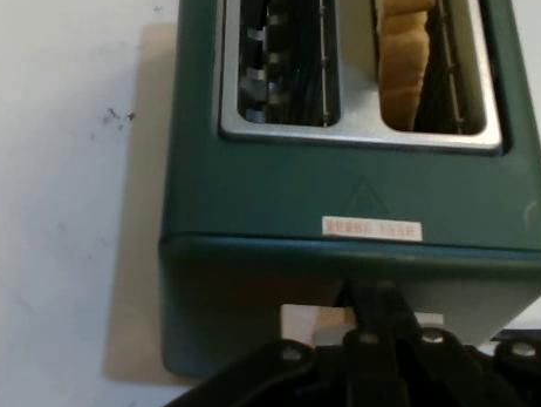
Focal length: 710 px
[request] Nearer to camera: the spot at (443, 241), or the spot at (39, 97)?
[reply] spot at (443, 241)
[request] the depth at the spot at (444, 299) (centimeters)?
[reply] 23.1
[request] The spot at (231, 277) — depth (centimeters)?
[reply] 21.5
